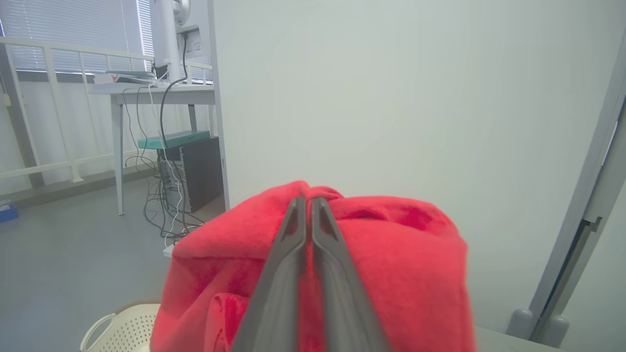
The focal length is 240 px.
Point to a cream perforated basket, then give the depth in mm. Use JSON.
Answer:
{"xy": [120, 328], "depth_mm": 663}

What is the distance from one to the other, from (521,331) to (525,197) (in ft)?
1.127

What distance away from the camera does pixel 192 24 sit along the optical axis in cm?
97.6

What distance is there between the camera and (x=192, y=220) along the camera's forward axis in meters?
1.531

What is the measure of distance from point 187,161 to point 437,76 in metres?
1.492

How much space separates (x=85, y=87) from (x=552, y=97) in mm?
2848

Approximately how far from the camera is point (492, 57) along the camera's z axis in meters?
0.463

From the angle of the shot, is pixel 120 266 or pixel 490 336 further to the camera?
pixel 120 266

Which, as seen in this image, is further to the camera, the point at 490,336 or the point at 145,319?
the point at 145,319

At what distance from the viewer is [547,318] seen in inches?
21.71

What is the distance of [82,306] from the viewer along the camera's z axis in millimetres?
853

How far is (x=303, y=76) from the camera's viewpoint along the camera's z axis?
0.657m

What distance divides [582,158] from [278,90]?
0.717 meters

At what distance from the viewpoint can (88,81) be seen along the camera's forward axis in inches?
75.18

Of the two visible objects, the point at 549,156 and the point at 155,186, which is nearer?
the point at 549,156

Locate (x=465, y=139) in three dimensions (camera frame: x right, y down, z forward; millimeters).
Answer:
(336, -108, 524)

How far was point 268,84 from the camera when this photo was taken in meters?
0.715

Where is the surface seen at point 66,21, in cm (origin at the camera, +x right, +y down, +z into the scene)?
(-193.3, -130.8, 172.9)
